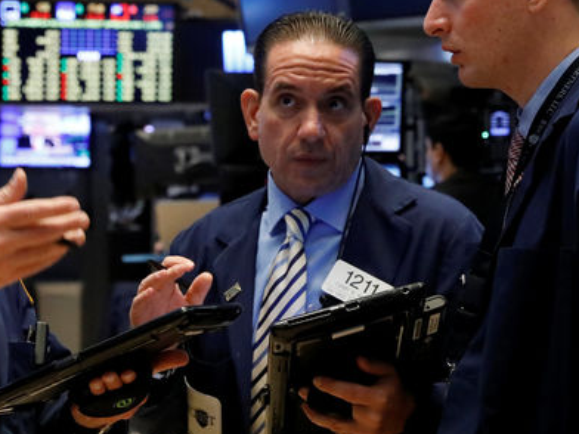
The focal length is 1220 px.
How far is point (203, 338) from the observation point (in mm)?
2376

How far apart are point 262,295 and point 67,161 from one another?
24.8 ft

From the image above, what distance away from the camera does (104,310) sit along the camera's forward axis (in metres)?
9.70

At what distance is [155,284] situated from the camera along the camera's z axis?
2.13 meters

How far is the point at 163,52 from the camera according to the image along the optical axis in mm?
9150

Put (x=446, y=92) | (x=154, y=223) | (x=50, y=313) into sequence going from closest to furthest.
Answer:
(x=446, y=92) → (x=154, y=223) → (x=50, y=313)

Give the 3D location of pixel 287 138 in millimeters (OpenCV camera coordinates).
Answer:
(-5, -156, 2416)

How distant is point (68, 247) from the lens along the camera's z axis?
1.58 metres

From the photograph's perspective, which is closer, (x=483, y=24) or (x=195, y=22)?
(x=483, y=24)

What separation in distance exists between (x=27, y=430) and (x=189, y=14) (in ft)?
27.2

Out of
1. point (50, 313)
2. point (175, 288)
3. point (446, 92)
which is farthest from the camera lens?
point (50, 313)

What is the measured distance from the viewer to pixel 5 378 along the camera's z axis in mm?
2020

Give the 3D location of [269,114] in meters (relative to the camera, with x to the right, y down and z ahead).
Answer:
(-0.04, -0.21, 2.46)

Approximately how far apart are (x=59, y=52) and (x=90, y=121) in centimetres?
108

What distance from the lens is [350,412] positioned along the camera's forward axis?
80.6 inches

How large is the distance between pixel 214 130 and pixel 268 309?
95.4 inches

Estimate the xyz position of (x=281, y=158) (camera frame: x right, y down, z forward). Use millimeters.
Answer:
(-17, -116, 2421)

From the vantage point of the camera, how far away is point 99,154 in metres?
10.2

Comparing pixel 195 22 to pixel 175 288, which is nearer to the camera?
pixel 175 288

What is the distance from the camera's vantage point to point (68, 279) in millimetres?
10261

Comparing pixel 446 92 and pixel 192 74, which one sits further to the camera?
pixel 192 74

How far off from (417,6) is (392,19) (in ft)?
0.40

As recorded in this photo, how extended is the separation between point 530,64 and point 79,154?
8.11 metres
